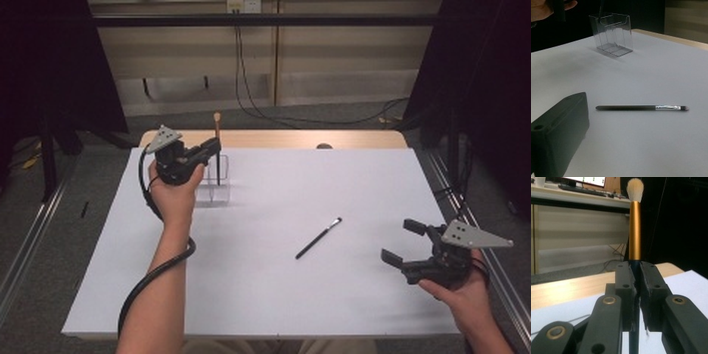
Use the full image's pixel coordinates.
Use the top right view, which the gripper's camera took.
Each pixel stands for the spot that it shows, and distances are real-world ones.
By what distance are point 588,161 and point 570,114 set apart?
0.154 meters

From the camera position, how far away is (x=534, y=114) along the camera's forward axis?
1.000 ft

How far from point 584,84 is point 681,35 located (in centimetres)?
152.7

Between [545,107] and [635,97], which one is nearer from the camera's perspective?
[635,97]

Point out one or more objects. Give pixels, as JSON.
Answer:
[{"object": "clear holder", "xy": [611, 33]}]

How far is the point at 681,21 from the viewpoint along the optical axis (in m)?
1.534

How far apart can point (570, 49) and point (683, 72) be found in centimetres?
39.2

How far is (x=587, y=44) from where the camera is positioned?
23.51 inches

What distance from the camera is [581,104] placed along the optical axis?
0.083 m

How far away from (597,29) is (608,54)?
0.075 m

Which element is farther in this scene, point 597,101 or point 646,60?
point 646,60

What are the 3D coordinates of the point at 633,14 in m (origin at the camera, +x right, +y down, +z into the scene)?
(0.099, -0.528, 1.138)

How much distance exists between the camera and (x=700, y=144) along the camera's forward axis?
0.188 m

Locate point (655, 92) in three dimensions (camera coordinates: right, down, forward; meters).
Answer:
(0.068, 0.008, 0.296)

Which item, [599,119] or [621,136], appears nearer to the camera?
[621,136]

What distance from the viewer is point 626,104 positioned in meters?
0.281

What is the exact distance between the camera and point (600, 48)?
1.702 feet

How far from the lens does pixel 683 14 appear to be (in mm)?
1478
